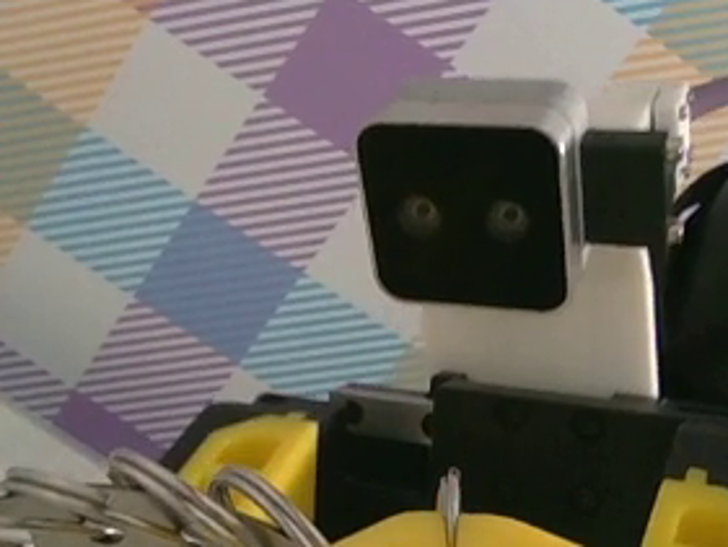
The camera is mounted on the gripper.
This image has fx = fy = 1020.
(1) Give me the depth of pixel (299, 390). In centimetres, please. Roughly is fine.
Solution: 74 cm or so.
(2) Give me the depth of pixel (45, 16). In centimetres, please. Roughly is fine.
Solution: 67 cm or so.
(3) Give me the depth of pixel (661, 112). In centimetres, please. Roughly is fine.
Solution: 19 cm or so.
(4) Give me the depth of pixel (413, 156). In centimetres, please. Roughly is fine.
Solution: 19 cm or so.
